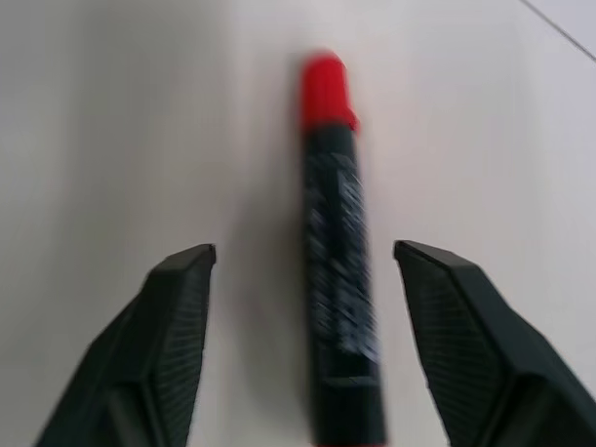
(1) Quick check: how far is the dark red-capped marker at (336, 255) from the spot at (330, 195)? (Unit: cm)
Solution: That's roughly 1.9 cm.
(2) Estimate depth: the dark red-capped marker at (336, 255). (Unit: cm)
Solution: Estimated at 11.4 cm.
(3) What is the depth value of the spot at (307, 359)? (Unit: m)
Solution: About 0.114 m.
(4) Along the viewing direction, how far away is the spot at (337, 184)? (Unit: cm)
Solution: 12.2 cm or so.
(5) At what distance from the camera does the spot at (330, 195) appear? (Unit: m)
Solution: I'd estimate 0.121 m.
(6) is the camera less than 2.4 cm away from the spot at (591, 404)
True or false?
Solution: False
